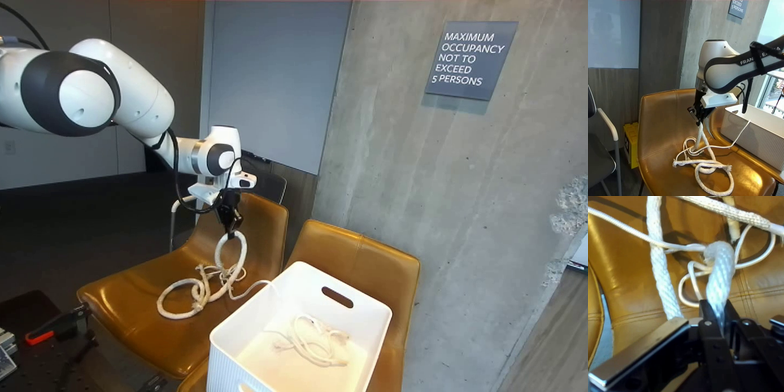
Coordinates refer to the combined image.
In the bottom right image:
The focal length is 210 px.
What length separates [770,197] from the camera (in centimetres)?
27.3

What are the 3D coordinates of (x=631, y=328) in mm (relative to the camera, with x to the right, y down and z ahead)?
(-82, 52, 321)

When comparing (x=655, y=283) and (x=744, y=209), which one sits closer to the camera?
(x=744, y=209)

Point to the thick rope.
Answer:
[720, 277]

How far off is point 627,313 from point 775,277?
0.743 ft

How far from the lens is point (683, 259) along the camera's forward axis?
31.2 cm

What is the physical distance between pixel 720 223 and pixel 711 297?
0.166 m

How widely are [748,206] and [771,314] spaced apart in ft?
0.493

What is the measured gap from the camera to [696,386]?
8.2cm

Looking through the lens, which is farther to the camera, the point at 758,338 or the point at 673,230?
the point at 673,230

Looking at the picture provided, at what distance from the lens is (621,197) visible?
28.2 cm

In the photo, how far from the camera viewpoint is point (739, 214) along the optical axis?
0.901ft

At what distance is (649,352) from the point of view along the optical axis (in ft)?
0.326

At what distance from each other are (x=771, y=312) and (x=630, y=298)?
0.695 feet

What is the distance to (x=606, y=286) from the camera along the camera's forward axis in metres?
0.336

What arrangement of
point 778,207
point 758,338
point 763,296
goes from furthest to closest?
point 763,296 → point 778,207 → point 758,338

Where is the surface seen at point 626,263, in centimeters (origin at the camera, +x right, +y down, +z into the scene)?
(-9.0, -4.6, 32.2)

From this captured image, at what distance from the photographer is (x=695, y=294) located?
319 millimetres
